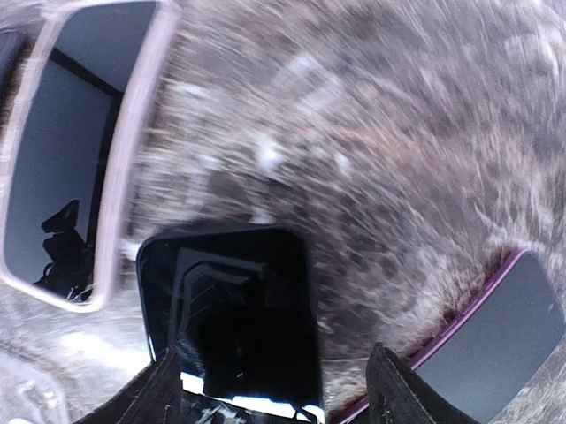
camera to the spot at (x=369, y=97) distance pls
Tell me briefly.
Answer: About 12.4 cm.
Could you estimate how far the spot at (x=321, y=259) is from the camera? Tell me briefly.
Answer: Its depth is about 12.1 cm.
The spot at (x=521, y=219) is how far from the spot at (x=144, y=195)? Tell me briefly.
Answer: My estimate is 18.5 cm.
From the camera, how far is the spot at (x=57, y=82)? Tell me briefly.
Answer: It's 11.2 cm away.
